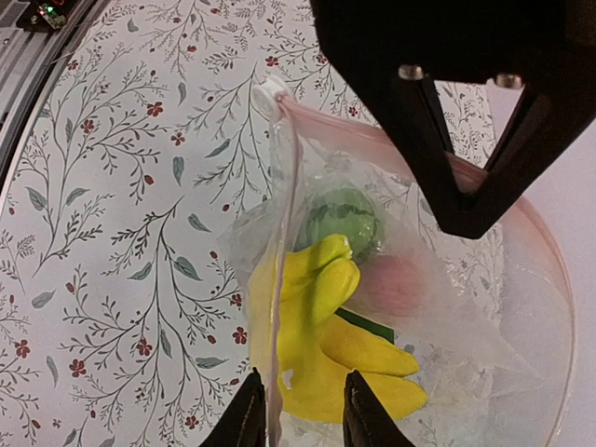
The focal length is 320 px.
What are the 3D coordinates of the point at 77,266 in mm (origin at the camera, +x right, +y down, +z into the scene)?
(-210, 43, 248)

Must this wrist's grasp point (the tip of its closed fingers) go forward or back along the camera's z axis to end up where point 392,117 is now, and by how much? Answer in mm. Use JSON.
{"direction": "back", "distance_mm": 19}

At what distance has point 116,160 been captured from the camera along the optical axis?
0.282 metres

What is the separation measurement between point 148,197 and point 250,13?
0.982 ft

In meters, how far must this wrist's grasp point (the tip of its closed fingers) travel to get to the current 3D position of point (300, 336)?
0.031

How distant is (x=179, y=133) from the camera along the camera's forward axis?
313 mm

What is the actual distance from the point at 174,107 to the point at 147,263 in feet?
0.556

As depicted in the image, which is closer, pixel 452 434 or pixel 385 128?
pixel 385 128

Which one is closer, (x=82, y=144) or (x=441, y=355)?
(x=82, y=144)

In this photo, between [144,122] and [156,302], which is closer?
[156,302]

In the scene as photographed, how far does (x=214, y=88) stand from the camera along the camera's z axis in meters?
0.338

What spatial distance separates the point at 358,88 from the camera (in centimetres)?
7.0

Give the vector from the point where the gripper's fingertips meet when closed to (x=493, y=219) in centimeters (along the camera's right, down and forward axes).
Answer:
(5.9, -5.3, -0.7)

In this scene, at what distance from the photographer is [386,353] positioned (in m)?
0.198

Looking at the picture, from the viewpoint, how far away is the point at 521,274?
1.426 feet

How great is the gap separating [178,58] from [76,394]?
383 millimetres

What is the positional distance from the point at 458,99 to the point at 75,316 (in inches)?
26.15

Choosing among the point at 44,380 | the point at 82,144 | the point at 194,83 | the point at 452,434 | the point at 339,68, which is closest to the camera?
the point at 339,68

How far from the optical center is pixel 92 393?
227mm

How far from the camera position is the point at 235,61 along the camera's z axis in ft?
1.167

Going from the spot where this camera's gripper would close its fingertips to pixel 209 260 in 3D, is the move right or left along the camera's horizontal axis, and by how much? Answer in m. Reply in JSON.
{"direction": "left", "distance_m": 0.088}

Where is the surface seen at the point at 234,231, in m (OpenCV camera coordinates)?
(-0.065, 0.010, 0.315)

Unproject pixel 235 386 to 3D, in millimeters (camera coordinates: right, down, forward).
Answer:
(-64, 164, 281)

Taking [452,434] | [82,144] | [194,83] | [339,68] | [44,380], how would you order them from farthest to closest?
1. [452,434]
2. [194,83]
3. [82,144]
4. [44,380]
5. [339,68]

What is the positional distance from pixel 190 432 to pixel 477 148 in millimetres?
604

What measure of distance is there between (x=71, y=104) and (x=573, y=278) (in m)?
0.700

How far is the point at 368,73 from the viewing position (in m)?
0.065
